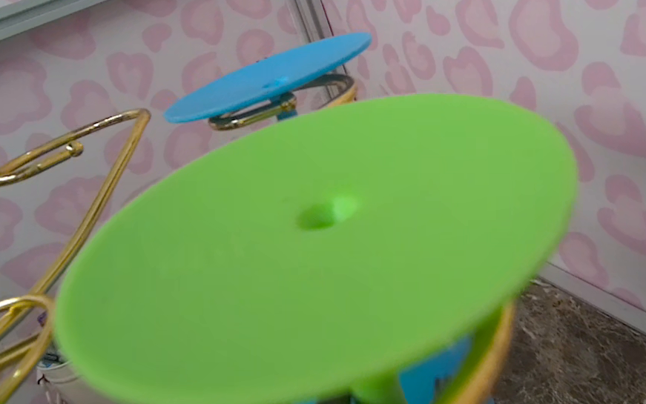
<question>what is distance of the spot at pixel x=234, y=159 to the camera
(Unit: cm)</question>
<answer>10.3 centimeters.</answer>
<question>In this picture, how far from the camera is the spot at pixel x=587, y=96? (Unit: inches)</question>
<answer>15.1 inches.</answer>
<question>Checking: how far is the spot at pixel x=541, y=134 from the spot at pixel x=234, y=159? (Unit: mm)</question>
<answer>59 millimeters.</answer>
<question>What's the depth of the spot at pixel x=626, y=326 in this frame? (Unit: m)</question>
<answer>0.427 meters.</answer>
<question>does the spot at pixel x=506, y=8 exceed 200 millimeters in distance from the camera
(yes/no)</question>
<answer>Yes.</answer>
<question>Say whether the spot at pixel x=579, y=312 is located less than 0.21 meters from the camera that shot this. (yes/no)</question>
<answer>No.</answer>
